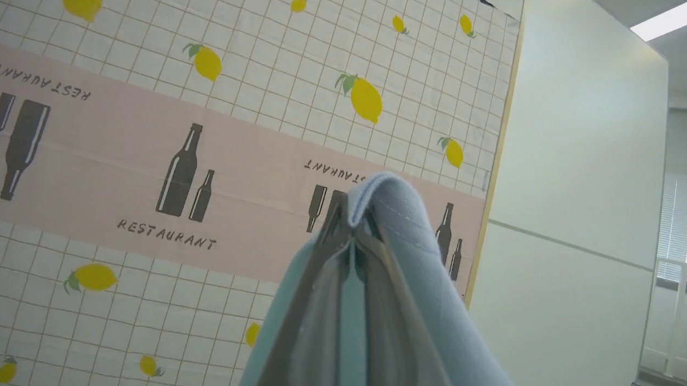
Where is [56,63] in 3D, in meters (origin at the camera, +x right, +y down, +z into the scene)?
(-0.564, -0.253, 0.474)

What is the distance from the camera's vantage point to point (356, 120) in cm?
62.1

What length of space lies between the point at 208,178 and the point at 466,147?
2.056 feet

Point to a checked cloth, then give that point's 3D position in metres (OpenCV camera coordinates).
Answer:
(157, 161), at (-0.371, -0.063, 0.516)

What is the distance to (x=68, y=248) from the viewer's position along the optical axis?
0.47 m

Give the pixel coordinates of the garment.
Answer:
(412, 237)

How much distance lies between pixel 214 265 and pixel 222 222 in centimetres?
8.7

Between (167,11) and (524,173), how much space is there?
1082mm

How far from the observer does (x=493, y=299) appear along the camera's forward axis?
0.85 m

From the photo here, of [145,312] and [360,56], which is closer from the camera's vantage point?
[145,312]

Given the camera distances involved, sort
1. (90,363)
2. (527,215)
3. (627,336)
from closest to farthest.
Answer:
(90,363) → (527,215) → (627,336)

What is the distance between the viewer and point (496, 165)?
2.367ft

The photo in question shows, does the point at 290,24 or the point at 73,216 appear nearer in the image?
the point at 73,216

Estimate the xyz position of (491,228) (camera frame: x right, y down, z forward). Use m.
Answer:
(0.467, 0.111, 0.842)

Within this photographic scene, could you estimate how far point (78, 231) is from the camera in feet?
1.57

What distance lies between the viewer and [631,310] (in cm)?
101.4

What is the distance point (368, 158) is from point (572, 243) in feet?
2.82

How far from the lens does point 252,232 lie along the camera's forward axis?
55.4cm

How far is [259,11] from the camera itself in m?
0.57
